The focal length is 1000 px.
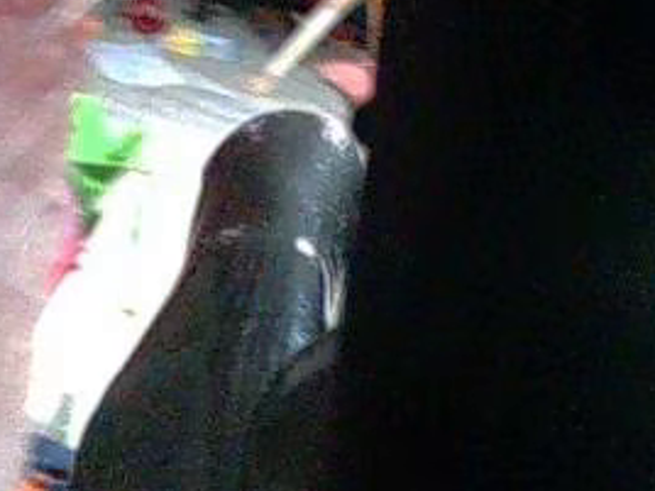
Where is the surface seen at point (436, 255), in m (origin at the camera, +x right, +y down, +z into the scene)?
(0.005, 0.000, 0.051)

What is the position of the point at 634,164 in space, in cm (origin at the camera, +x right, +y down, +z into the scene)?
(1.5, -0.4, 4.8)

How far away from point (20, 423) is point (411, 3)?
0.581 m

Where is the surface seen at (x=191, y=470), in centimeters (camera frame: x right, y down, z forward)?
(-0.9, 1.4, 6.5)

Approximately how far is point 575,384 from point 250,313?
29mm

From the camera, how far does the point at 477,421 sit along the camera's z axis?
0.173ft

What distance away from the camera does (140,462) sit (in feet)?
0.218

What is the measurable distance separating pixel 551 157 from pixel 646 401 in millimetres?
14

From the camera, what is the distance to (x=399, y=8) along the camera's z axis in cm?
5.0

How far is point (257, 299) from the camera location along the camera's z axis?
0.075 metres

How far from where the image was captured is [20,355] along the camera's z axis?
0.542 meters

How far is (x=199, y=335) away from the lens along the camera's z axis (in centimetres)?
7.3

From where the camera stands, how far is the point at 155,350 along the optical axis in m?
0.075

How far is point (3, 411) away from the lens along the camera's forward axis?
1.761 feet

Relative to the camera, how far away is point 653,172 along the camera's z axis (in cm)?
4.9
